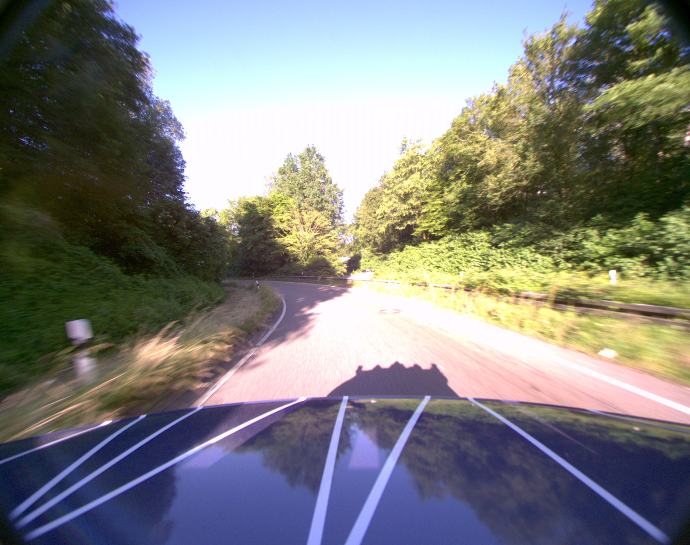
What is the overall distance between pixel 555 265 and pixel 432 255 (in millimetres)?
14603

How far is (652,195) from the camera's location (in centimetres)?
1506

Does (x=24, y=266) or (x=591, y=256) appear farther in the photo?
(x=591, y=256)

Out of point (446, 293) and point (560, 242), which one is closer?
point (446, 293)

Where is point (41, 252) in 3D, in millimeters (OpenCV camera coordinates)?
(-9539, -706, 7594)

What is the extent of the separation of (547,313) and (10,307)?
12170 millimetres

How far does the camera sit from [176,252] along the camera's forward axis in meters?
17.7

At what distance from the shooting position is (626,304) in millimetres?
4260

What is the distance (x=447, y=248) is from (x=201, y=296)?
1095 inches

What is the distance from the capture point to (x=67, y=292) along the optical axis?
6.53m

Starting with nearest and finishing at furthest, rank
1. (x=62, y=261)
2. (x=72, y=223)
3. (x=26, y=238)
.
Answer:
(x=26, y=238)
(x=62, y=261)
(x=72, y=223)

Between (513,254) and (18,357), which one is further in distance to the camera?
(513,254)

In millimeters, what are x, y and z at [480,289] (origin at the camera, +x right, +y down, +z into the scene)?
(4461, 487, 8057)

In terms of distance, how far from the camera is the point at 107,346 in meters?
5.68

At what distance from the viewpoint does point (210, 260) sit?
18.5 metres

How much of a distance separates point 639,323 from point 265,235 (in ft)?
135

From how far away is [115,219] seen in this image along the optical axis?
13.7 m

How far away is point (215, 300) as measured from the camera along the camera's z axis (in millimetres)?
13702

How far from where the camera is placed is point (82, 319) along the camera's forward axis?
557 cm

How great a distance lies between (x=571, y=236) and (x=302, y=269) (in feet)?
105

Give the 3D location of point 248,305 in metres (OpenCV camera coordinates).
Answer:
(-5.50, 1.68, 13.67)

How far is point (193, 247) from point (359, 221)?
60.8m

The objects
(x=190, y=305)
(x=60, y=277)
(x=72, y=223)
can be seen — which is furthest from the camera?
(x=72, y=223)
